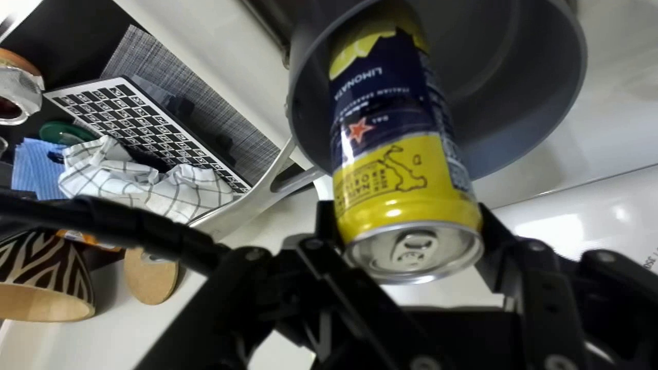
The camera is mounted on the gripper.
Operator: Of the dark pot and the can, which sits deeper in the scene?
Robot: The dark pot
Operator: Does the can fit in 2.4 centimetres of space side to side?
Robot: No
Operator: Figure out the length of the can. Answer in cm. Roughly is fine.
Robot: 12 centimetres
